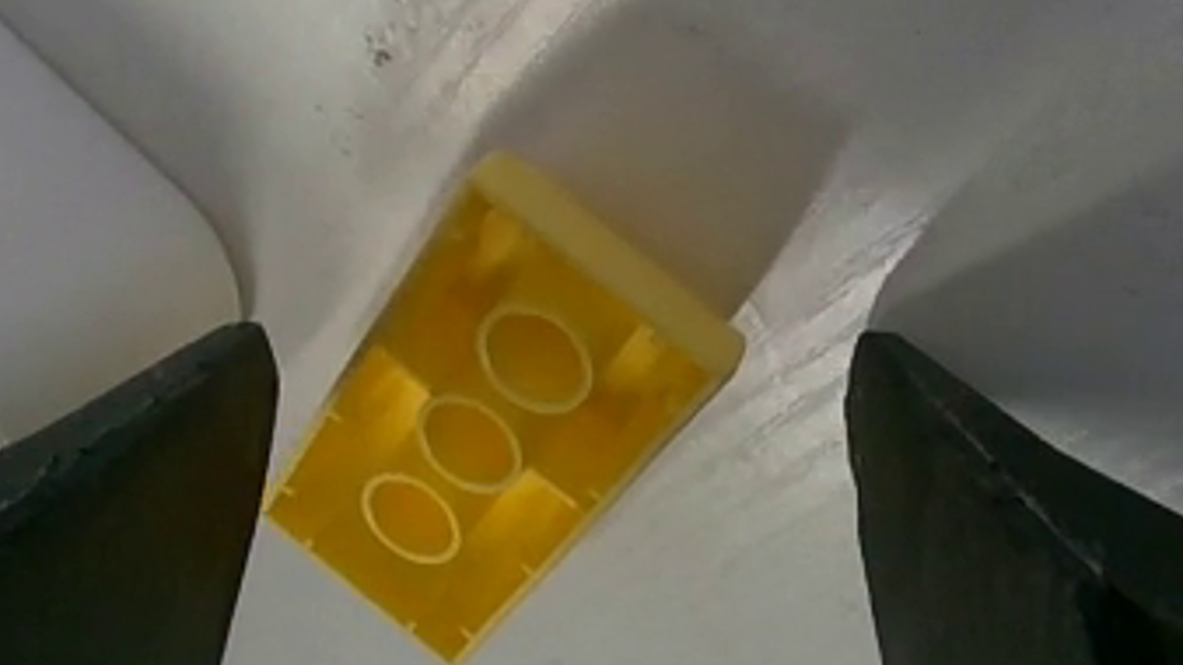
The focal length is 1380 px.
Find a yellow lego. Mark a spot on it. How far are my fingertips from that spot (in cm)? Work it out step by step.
Where the fingertips would meet: pixel (557, 367), depth ≈ 14.9 cm
Yellow lego: pixel (533, 358), depth ≈ 14.7 cm
Forward = object depth - fingertip depth = 14.7 - 14.9 = -0.2 cm
Right of the fingertips ≈ -0.2 cm
Down from the fingertips ≈ -0.1 cm
Distance = sqrt(forward^2 + right^2 + down^2) = sqrt((-0.2)^2 + (-0.2)^2 + (-0.1)^2) = 0.3 cm
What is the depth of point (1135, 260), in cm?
13.3
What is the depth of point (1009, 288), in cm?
14.0
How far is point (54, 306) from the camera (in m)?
0.16
